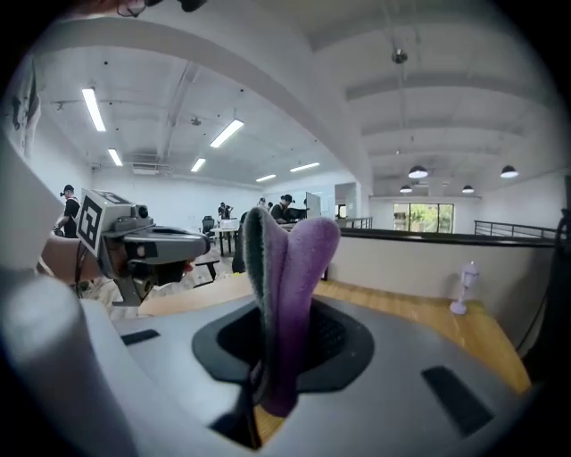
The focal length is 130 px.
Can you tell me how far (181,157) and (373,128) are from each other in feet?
20.982

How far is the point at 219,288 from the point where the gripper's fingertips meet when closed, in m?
0.608

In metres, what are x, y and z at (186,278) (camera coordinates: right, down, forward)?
(-1.779, 0.972, 2.027)

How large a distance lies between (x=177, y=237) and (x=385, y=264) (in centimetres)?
69.0

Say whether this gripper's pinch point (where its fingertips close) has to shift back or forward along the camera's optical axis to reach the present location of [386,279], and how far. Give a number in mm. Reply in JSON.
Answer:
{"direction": "forward", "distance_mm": 380}

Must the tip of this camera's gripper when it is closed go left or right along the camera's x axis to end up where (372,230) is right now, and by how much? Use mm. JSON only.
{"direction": "right", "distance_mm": 440}

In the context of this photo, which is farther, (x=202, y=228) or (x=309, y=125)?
(x=202, y=228)

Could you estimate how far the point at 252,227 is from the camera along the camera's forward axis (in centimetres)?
7.9

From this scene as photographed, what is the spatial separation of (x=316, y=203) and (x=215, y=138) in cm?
327.9

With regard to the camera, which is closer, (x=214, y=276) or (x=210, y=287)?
(x=210, y=287)

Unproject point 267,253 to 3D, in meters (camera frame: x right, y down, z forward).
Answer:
(-0.010, 0.016, 0.074)

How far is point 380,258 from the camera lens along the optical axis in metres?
0.508

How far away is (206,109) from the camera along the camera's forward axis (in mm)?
2214

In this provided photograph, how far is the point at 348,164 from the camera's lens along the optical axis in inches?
102.70

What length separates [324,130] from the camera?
1.469 m

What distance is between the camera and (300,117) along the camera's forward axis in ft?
4.034

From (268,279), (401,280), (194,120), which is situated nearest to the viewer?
(268,279)

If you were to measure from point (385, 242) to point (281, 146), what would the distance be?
467.6 centimetres

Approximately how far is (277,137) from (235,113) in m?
1.536

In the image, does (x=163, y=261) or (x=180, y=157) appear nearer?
(x=163, y=261)

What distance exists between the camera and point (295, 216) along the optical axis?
1536 mm

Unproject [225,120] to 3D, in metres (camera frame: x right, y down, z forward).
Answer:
(-1.513, -2.653, 2.734)

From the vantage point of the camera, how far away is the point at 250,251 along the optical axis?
0.075 metres

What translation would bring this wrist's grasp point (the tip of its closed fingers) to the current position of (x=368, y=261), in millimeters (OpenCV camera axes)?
(384, 113, 436)

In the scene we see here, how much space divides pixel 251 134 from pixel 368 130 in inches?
133.76

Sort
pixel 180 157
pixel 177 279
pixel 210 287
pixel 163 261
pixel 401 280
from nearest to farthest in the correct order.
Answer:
1. pixel 163 261
2. pixel 177 279
3. pixel 401 280
4. pixel 210 287
5. pixel 180 157

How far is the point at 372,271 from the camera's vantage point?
1.735 ft
